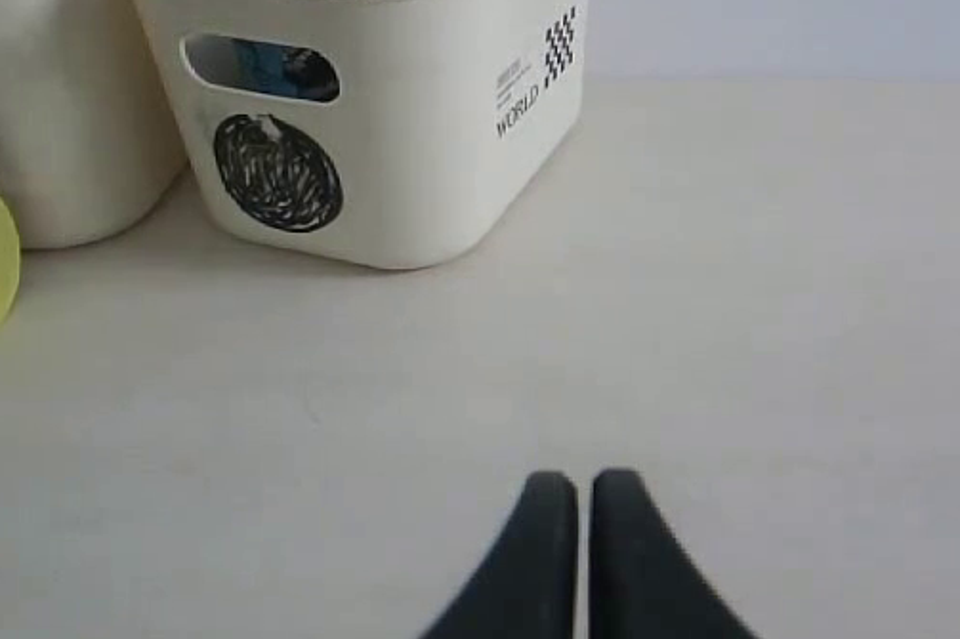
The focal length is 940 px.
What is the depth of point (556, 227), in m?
0.51
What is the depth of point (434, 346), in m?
0.42
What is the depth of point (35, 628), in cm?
30.5
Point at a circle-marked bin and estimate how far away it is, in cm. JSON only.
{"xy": [394, 176], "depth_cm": 42.9}
